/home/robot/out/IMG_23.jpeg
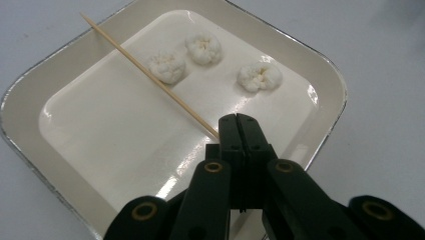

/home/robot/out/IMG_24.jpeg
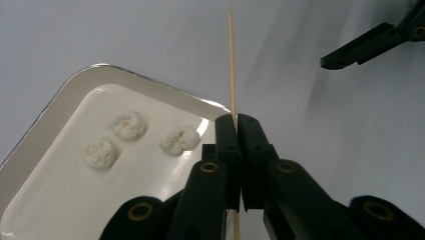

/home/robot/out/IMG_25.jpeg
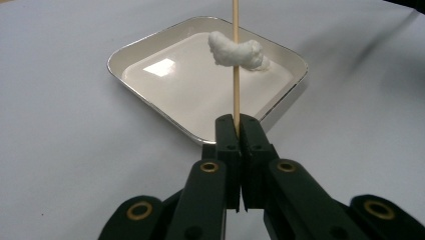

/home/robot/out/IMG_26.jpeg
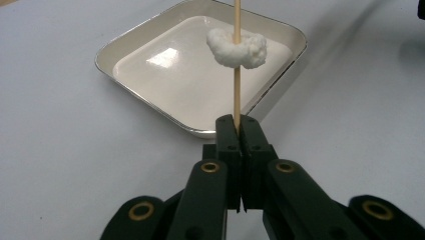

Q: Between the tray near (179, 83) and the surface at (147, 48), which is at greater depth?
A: the surface at (147, 48)
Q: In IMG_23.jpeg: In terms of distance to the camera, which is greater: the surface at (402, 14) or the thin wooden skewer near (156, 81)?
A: the surface at (402, 14)
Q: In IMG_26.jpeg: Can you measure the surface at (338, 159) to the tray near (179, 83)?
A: 13.4cm
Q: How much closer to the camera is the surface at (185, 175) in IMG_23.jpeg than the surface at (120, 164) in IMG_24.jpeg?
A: 4.3cm
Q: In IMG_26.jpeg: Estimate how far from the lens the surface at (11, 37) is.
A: 24.9cm
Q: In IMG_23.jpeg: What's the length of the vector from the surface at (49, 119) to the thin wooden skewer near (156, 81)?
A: 6.6cm
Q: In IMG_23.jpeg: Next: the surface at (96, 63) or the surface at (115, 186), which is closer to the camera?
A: the surface at (115, 186)
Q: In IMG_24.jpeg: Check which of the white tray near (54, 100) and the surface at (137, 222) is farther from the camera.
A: the white tray near (54, 100)
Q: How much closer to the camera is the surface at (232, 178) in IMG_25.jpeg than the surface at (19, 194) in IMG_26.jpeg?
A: 5.9cm
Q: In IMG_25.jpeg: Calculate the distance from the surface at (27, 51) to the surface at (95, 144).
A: 15.8cm
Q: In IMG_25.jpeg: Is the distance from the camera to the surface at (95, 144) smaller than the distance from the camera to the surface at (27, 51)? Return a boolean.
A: true
